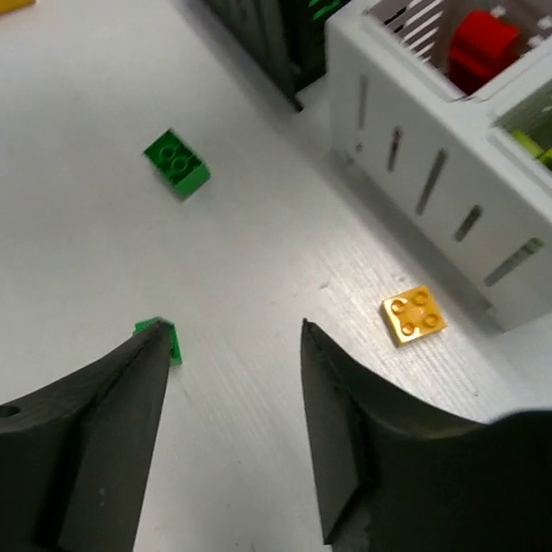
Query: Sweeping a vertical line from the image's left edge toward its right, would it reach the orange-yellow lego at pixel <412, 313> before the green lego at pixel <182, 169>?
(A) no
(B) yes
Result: (A)
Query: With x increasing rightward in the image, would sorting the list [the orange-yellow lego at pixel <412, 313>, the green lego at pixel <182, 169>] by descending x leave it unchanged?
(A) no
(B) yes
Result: (B)
